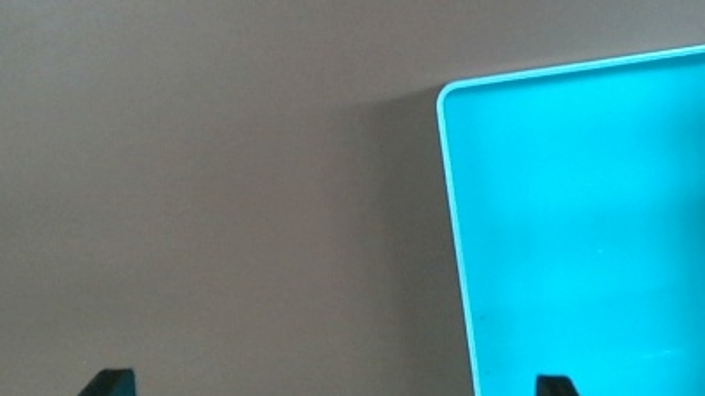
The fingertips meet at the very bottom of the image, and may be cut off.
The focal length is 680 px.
By how much, and which way, is the turquoise bin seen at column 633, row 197 off to the side of the gripper? I need it in cm.
Answer: right by 21.3
distance from camera to the turquoise bin? I need it in cm. Digits only.
Answer: 54.4
